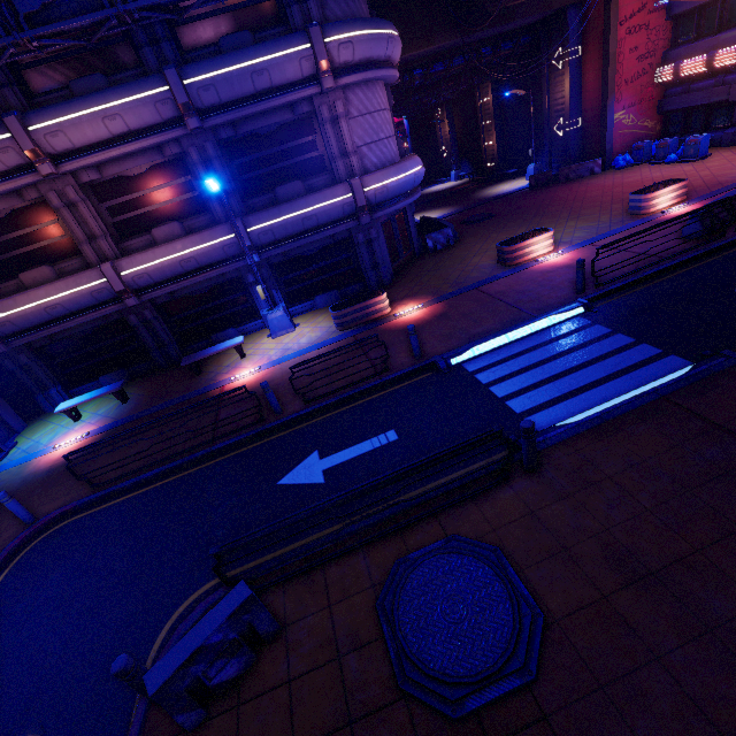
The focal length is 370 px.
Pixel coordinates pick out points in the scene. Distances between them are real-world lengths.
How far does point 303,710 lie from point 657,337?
10.3 m

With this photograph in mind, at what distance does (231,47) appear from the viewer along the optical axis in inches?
490

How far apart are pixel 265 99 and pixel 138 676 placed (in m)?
15.6

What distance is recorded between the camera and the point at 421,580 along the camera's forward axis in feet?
17.6

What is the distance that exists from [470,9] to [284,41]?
1485 cm

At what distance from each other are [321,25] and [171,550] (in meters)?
16.1

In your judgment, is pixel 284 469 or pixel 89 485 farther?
pixel 89 485

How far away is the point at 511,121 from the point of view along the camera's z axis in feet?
101

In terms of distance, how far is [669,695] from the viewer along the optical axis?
150 inches

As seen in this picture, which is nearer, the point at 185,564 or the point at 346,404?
the point at 185,564

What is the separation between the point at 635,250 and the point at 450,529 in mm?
12580

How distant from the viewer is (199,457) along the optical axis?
988 centimetres

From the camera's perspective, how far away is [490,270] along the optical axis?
1512 centimetres

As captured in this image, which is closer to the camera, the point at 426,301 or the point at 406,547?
the point at 406,547

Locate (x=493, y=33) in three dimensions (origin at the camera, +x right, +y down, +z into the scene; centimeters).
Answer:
(787, -2088, 2300)

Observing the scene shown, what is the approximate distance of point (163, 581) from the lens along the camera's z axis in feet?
22.9

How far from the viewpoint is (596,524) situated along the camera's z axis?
17.8 ft

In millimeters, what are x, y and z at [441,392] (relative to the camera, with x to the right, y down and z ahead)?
(1885, 638, 9500)

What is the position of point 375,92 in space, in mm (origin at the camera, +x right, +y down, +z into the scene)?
(298, -10999, 14695)

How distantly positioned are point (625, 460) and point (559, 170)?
2552cm

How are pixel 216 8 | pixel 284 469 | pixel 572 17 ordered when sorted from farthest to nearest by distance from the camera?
pixel 572 17, pixel 216 8, pixel 284 469

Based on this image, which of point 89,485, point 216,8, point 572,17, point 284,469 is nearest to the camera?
point 284,469

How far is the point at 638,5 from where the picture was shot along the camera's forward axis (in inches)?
815
